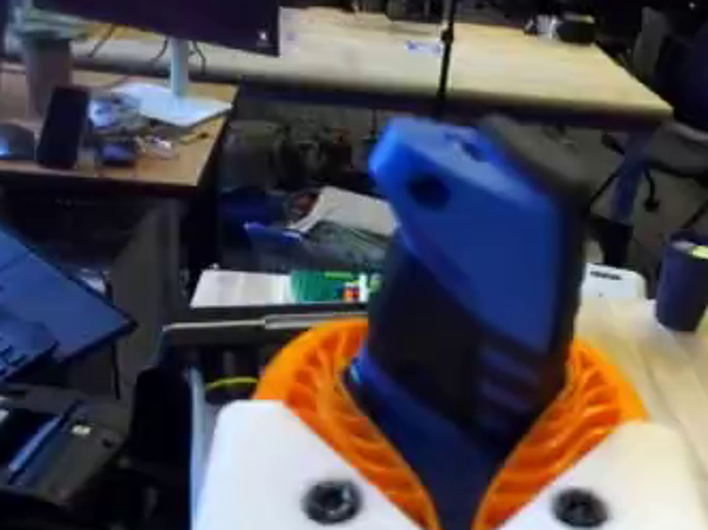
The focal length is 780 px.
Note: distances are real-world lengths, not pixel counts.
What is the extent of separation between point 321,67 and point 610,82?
981 mm

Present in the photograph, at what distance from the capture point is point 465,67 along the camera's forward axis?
2.565 meters

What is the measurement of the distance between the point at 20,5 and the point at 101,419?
71.81 inches

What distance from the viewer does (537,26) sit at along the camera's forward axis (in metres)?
3.218

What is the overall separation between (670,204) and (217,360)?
3845mm

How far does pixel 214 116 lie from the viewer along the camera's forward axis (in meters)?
1.801

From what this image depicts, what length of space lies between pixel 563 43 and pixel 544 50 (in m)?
0.208

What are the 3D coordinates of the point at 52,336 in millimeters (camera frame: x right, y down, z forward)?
(-275, 67, 756)

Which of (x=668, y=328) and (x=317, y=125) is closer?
(x=668, y=328)

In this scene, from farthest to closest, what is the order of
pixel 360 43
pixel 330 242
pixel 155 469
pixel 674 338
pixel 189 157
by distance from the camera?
pixel 360 43 > pixel 189 157 > pixel 330 242 > pixel 674 338 > pixel 155 469

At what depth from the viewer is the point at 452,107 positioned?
236.4cm

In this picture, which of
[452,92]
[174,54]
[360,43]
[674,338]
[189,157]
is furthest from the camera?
[360,43]

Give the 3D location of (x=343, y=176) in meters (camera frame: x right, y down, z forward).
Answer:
(-0.037, -0.354, 3.167)

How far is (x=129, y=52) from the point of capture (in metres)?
2.255

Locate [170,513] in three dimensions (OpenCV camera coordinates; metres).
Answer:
(-0.085, 0.117, 0.376)

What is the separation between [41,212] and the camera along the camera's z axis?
4.952 feet

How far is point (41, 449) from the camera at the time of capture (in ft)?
1.222

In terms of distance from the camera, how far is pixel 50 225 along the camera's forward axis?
59.80 inches

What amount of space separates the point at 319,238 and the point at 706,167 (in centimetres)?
238.6

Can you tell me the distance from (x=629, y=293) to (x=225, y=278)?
1.687 ft

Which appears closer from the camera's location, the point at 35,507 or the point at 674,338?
the point at 35,507

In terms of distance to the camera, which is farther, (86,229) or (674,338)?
(86,229)

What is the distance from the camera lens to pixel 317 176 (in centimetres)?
321.7
